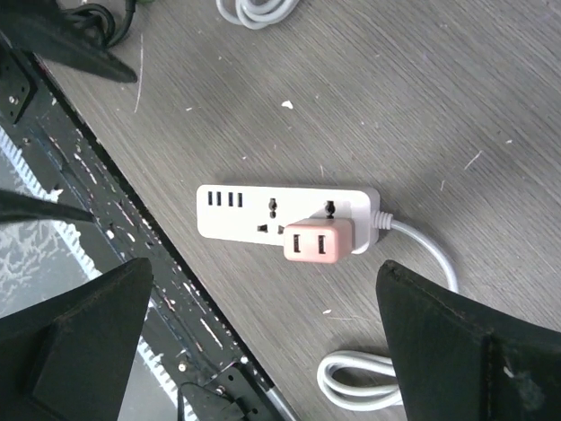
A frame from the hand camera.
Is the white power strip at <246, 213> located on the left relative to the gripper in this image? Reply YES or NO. YES
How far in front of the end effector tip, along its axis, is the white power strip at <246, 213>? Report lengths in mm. Looking down the gripper's axis, the fingertips are behind the white power strip at <246, 213> by 137 millimetres.
